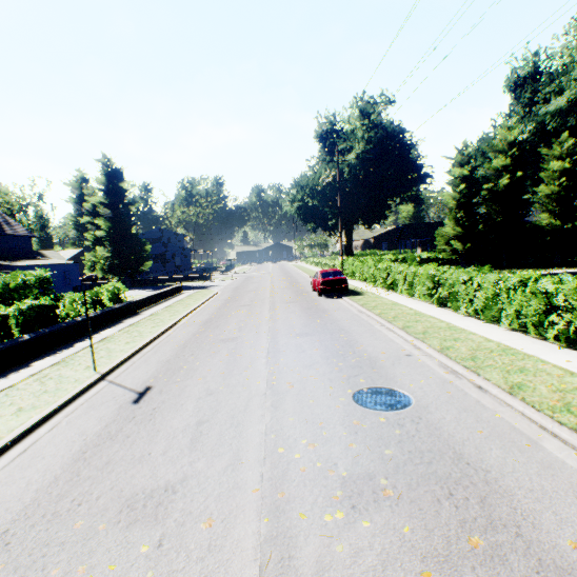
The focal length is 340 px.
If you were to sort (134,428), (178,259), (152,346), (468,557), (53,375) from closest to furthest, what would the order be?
(468,557) → (134,428) → (53,375) → (152,346) → (178,259)

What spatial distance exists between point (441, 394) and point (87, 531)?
243 inches

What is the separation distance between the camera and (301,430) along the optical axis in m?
5.63

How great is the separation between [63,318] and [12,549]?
13.6m

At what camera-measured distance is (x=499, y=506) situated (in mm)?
3829

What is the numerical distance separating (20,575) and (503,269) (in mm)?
37462

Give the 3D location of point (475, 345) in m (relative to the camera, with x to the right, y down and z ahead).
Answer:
(5.08, 1.58, 9.40)

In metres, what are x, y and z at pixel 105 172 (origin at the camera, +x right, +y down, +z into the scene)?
(-21.52, -13.61, 38.97)

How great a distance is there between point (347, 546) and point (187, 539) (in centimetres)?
169

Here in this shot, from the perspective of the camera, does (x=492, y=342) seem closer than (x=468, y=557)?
No

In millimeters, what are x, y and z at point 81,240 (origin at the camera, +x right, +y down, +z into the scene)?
(-48205, -11047, 76522)

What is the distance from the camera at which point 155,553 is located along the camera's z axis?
336 cm

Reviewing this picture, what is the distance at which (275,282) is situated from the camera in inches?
1342

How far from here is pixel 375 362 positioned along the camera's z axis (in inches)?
346

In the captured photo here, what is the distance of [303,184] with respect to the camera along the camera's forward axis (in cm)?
4732

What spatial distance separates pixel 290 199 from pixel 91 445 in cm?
5246

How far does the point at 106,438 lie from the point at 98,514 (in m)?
1.95

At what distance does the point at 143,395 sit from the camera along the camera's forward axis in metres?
7.45

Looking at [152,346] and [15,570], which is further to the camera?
[152,346]

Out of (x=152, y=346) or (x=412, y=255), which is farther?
(x=412, y=255)

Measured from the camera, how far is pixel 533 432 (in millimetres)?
5304

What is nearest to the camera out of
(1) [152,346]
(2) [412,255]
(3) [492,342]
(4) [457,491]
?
(4) [457,491]

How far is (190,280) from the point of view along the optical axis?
143ft
